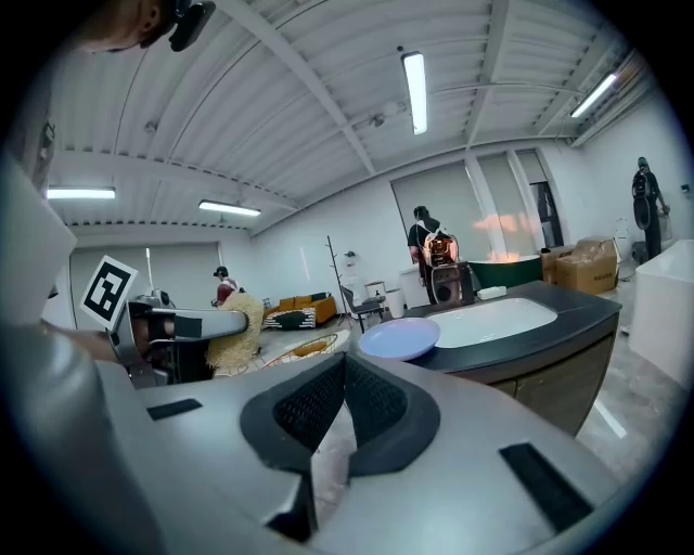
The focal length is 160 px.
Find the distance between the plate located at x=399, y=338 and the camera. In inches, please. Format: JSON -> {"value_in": 20.1}
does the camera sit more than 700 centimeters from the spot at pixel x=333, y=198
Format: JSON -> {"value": false}
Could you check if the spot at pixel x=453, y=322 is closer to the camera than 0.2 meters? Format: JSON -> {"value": false}
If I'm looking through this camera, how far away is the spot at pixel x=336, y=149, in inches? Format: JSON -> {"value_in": 87.1}
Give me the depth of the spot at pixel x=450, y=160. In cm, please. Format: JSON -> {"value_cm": 252.9}
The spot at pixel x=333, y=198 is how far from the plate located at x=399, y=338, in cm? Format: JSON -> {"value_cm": 351.9}
